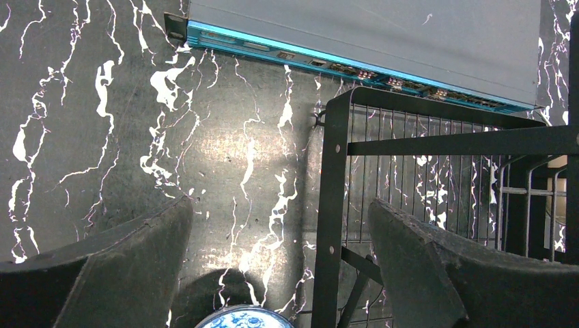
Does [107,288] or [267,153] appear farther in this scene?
[267,153]

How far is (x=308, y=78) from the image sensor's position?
333mm

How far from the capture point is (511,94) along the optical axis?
0.37m

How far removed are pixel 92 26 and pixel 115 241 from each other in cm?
26.7

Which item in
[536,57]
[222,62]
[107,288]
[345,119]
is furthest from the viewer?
[536,57]

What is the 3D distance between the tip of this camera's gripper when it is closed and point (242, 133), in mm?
172

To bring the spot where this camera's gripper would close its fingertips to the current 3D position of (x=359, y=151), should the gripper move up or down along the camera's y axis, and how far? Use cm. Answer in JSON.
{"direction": "up", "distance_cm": 3.1}

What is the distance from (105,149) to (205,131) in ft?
0.30

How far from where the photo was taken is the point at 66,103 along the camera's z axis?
0.26 metres

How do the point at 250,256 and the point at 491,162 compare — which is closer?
the point at 250,256

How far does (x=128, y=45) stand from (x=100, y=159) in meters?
0.11

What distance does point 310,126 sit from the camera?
0.33m

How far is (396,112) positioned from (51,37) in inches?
14.28

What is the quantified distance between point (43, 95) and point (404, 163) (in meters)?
0.39

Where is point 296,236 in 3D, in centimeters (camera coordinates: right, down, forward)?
(1.4, 7.7, 32.4)

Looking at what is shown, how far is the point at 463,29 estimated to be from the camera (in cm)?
34.9

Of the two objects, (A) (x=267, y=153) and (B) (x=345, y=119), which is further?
(A) (x=267, y=153)

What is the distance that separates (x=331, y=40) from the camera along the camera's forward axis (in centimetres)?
29.4

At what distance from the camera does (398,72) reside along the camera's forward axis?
0.32m

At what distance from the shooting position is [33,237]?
0.25 metres

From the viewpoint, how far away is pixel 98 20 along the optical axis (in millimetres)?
269

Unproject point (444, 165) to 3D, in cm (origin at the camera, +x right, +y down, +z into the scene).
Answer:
(21.4, -0.2, 39.1)

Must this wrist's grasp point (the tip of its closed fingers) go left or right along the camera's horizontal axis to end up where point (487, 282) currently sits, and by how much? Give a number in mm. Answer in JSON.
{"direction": "right", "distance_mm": 46}

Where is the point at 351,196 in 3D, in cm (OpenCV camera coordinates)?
(8.0, 3.5, 34.7)

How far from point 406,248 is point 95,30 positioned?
312 millimetres

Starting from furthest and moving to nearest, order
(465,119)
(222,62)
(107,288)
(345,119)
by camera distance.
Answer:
(465,119), (222,62), (345,119), (107,288)

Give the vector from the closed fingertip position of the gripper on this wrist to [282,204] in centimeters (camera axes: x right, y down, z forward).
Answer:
(0.0, 2.3, 17.1)
